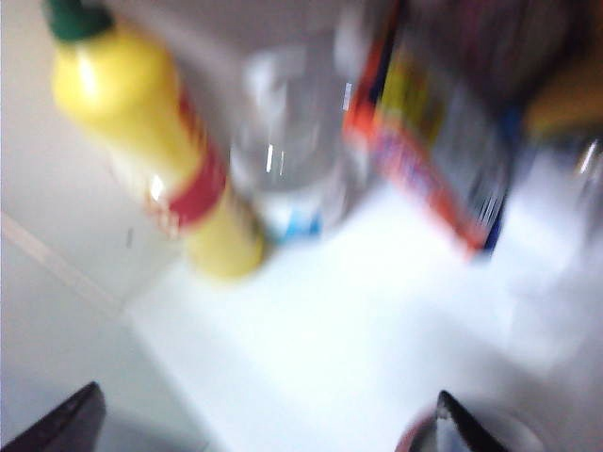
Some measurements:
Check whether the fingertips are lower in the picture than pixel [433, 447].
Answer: No
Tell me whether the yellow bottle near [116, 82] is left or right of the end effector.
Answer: Left
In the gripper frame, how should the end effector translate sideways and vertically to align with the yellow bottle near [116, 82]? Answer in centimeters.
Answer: 8.7 centimetres left and 3.1 centimetres up
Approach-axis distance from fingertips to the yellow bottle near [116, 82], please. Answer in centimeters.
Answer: 15.0 centimetres
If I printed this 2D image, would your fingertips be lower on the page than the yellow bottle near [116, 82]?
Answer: Yes
